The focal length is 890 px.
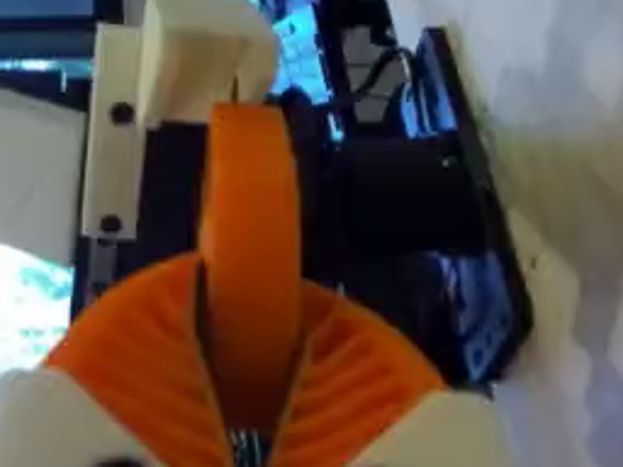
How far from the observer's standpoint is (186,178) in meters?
0.296

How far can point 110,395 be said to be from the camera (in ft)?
0.520

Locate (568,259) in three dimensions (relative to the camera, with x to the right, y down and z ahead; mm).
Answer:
(107, 11, 387)

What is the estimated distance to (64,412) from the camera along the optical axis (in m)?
0.149

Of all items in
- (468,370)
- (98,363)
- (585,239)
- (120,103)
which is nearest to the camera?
(98,363)

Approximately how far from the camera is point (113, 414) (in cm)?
15.5

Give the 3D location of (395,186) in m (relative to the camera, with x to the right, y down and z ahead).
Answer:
(0.041, -0.023, 0.447)

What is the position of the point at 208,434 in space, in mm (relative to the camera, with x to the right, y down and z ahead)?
(-19, 36, 158)

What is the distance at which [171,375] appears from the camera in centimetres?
16.5

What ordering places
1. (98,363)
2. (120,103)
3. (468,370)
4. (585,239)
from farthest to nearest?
(468,370), (585,239), (120,103), (98,363)

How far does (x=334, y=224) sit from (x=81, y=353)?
283mm

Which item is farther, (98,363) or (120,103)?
(120,103)

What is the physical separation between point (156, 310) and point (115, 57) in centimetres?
14.2

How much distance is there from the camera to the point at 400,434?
155 millimetres

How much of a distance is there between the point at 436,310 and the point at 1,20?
1.716 m

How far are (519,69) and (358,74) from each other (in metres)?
0.316

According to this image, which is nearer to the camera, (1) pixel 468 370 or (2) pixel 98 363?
(2) pixel 98 363

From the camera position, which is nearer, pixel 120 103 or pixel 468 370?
pixel 120 103

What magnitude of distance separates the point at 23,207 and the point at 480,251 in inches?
8.91

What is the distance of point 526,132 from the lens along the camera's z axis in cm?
42.3

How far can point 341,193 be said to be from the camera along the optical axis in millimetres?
443

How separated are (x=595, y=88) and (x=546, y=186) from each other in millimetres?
59

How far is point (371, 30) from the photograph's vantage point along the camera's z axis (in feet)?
2.363
